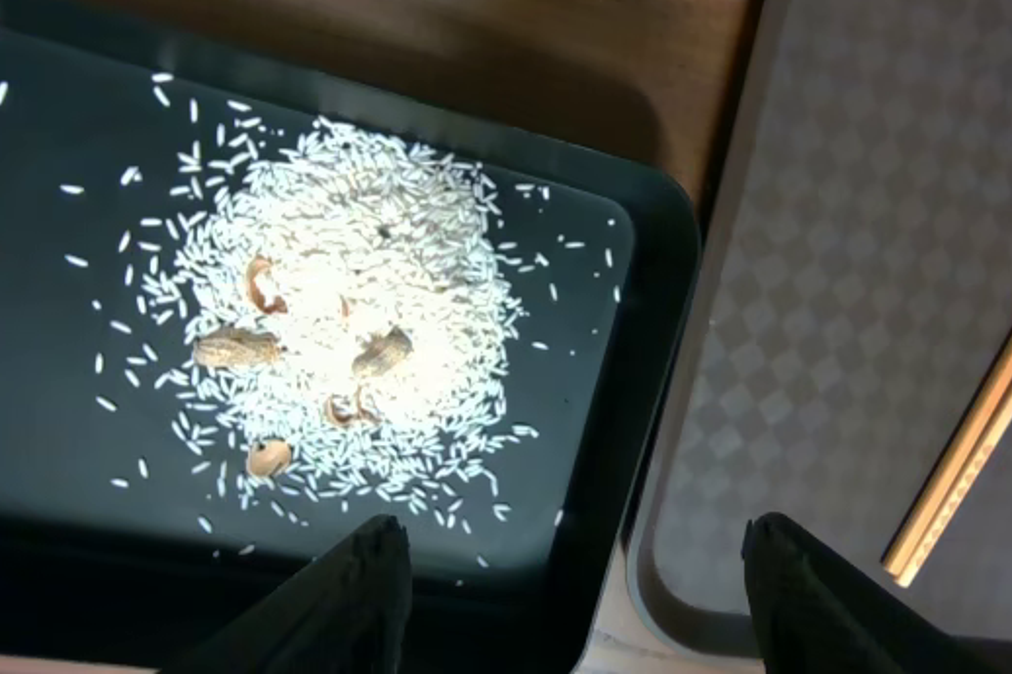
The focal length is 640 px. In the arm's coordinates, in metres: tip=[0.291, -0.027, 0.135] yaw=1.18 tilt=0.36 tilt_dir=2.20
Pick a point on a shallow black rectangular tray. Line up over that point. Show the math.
Shallow black rectangular tray: pixel (71, 585)
Where the gripper would land: (497, 358)
Error right in the picture ≈ -0.143 m
Error up in the picture ≈ -0.072 m
Picture right, in the arm's axes = (cos(yaw), sin(yaw)) = (cos(1.18), sin(1.18)) = (0.381, 0.925)
Picture up, in the arm's axes = (-sin(yaw), cos(yaw)) = (-0.925, 0.381)
Move = error right × picture right + error up × picture up = -0.143 × (0.381, 0.925) + (-0.072) × (-0.925, 0.381) = (0.012, -0.160) m
Goal = tip + move = (0.291, -0.027) + (0.012, -0.160) = (0.303, -0.187) m
Length of the move = √(0.012² + (-0.160)²) = 0.160 m
Lined up already (within 0.02 m)? 0.160 ≥ 0.02, so no
